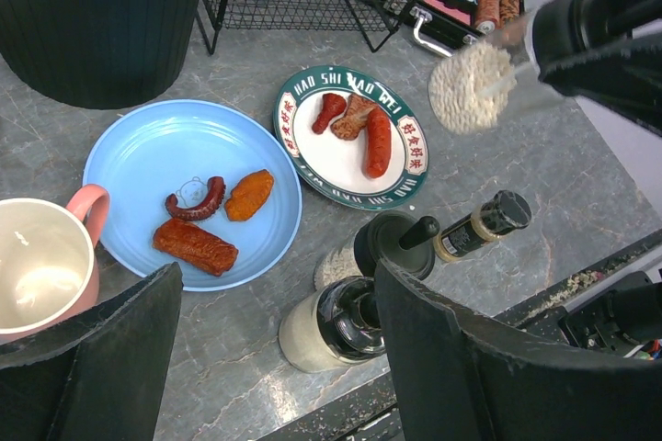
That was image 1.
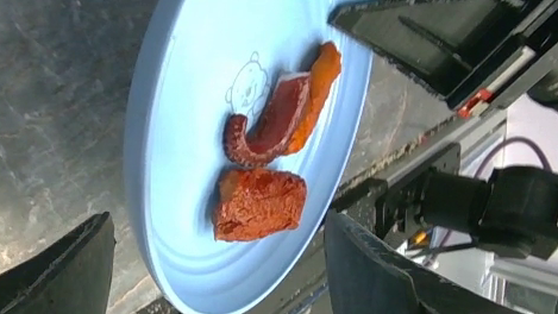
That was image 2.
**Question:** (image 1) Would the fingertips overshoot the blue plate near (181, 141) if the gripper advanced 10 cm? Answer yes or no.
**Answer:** no

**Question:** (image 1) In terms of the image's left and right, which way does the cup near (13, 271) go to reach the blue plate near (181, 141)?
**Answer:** right

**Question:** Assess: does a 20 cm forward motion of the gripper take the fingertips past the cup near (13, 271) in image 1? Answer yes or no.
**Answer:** yes

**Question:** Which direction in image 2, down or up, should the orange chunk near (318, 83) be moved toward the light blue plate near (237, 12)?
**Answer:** up

